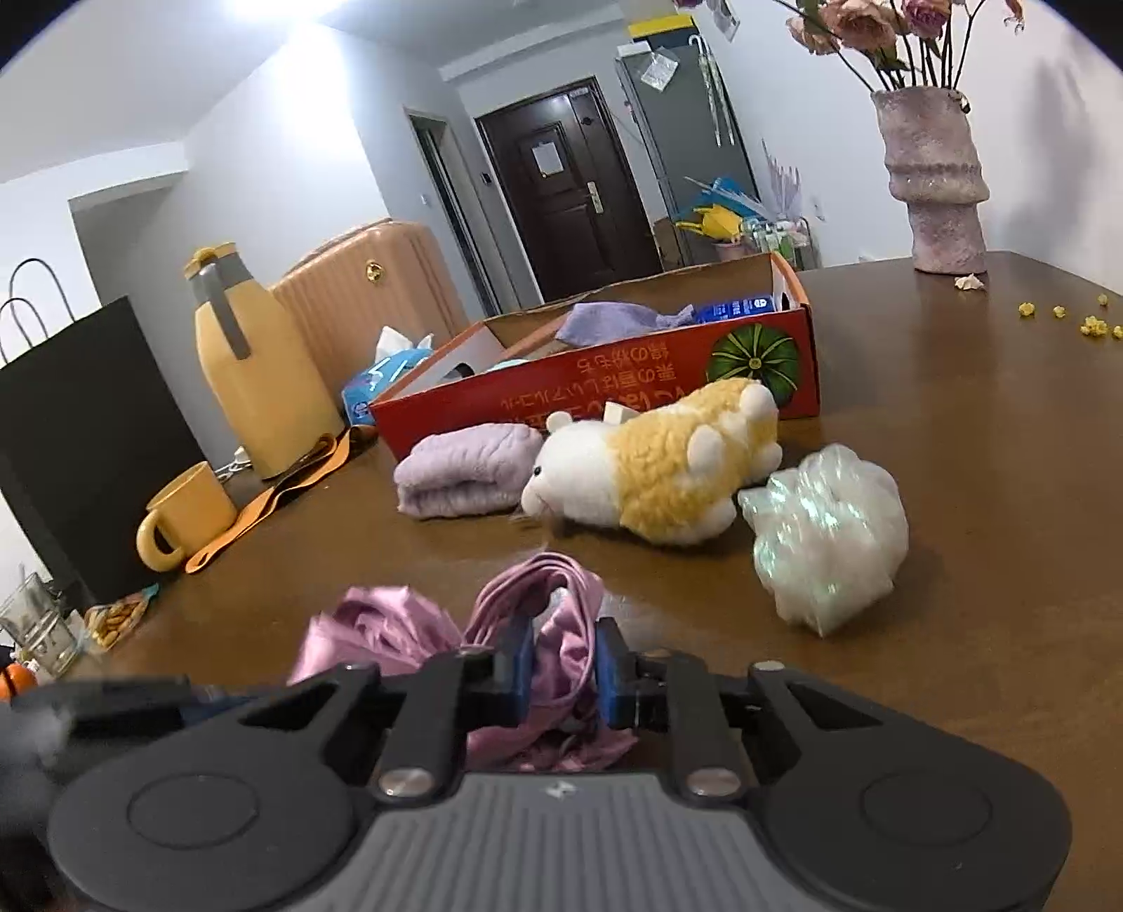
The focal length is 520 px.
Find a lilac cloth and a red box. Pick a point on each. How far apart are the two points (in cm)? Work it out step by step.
Lilac cloth: pixel (477, 470), depth ≈ 31.3 cm
Red box: pixel (649, 372), depth ≈ 31.4 cm
Difference across the image ≈ 12.2 cm
Depth difference = 31.4 − 31.3 = 0.1 cm
Total distance = √(difference across the image² + depth difference²) = √(12.2² + 0.1²) = 12.2 cm
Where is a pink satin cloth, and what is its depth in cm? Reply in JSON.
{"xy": [563, 698], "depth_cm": 12.3}
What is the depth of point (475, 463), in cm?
31.3
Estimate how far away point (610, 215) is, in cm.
423.0
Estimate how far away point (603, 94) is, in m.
3.56
